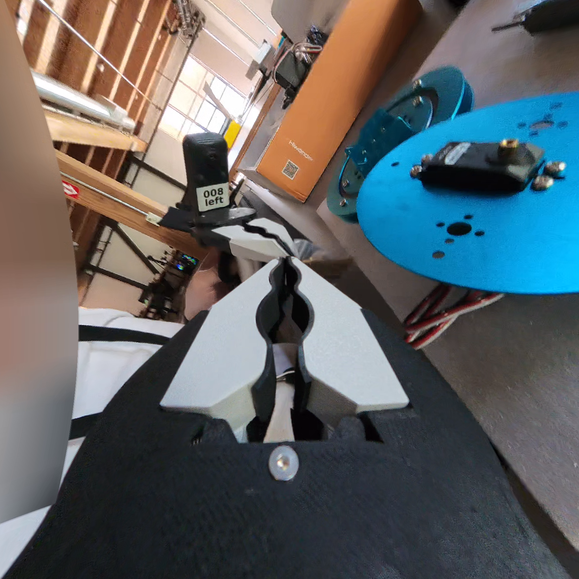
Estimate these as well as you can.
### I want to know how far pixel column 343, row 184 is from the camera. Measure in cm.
22.0 centimeters.

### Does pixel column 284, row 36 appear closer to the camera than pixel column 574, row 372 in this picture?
Nope.

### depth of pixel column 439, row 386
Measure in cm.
6.9 centimeters.

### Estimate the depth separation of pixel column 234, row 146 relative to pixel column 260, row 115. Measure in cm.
70.6 centimeters.

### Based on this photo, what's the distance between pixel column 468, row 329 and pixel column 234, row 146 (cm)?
224.0 centimeters.

